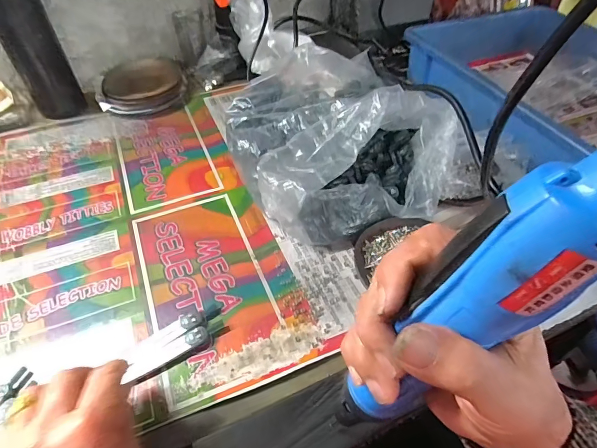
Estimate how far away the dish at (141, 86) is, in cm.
58.4
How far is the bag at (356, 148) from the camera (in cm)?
46.0
